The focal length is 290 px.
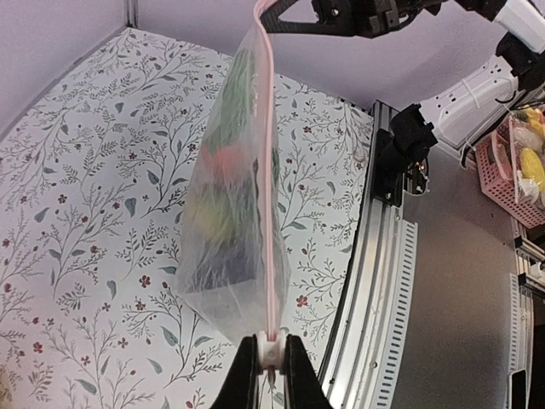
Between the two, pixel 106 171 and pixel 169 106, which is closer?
pixel 106 171

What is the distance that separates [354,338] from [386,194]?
0.280 m

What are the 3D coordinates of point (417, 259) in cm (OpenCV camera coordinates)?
(27.8, 11.0, 49.1)

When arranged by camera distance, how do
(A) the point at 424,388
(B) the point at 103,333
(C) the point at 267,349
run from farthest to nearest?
(A) the point at 424,388, (B) the point at 103,333, (C) the point at 267,349

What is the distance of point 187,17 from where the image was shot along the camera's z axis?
0.648m

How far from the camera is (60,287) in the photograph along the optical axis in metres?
0.330

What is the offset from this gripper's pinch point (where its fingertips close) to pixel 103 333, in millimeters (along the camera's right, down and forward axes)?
(-225, 127, 226)

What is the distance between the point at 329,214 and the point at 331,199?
0.030 metres

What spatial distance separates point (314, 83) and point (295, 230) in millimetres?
441

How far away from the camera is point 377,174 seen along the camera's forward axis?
21.81 inches

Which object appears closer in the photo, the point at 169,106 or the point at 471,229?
the point at 169,106

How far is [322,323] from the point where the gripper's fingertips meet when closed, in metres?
0.340

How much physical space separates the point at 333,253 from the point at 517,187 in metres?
0.522

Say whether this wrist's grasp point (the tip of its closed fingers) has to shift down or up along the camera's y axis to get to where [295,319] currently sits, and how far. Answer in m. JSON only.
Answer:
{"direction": "down", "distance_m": 0.119}

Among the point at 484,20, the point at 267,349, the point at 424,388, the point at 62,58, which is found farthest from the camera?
the point at 62,58

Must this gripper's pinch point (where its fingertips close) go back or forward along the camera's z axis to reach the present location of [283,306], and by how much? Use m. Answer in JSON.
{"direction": "forward", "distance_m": 0.306}

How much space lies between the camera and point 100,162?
0.438 m

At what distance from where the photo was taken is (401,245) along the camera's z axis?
49.6cm

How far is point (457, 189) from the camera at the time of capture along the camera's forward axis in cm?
61.6

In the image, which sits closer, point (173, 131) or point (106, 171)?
point (106, 171)

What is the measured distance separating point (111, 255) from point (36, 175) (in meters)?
0.220

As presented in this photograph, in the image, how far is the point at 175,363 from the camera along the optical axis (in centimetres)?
32.7

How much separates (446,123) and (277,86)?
374mm

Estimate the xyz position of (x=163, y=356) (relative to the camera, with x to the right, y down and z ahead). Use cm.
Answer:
(-14.0, 20.5, 32.7)

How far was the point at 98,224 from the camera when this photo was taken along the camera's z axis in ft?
1.277

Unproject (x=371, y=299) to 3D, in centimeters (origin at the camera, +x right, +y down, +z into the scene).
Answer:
(16.5, 16.0, 43.2)

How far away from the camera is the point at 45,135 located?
433 millimetres
